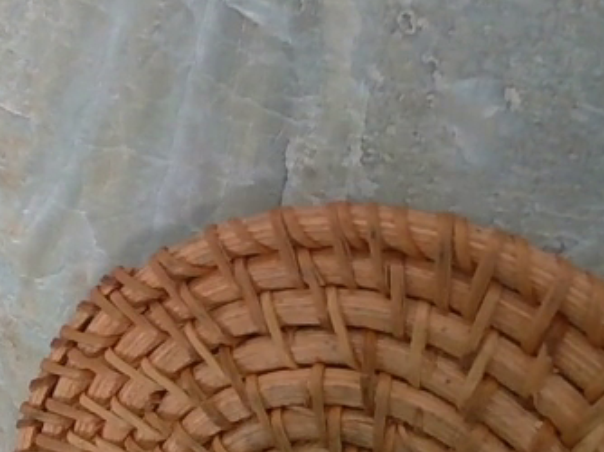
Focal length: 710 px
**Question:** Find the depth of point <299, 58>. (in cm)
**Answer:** About 9.4 cm.

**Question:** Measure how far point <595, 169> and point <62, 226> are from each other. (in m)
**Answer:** About 0.074 m.

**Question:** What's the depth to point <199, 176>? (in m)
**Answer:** About 0.099 m.

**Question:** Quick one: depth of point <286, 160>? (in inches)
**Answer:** About 3.7 in.

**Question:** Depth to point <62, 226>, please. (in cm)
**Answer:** About 10.7 cm.

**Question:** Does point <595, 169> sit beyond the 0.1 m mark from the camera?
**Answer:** No.

